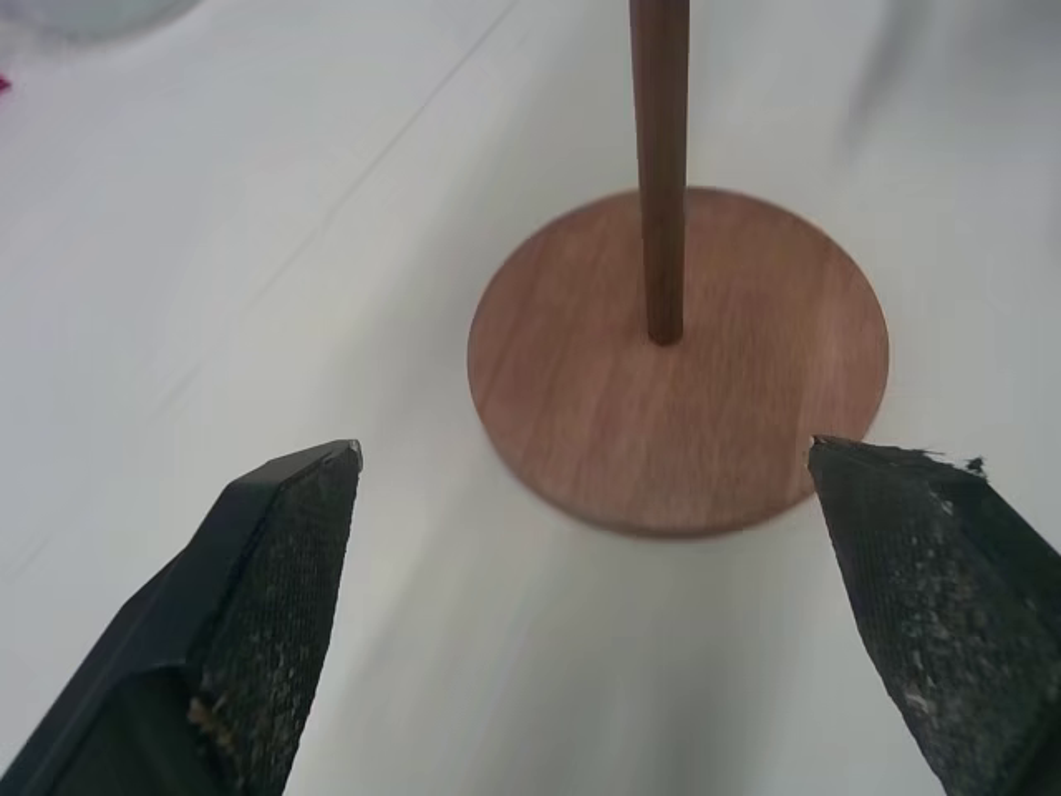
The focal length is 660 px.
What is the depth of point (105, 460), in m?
0.26
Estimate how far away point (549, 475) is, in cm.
20.8
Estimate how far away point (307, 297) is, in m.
0.28
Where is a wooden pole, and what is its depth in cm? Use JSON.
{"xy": [654, 37], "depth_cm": 13.6}
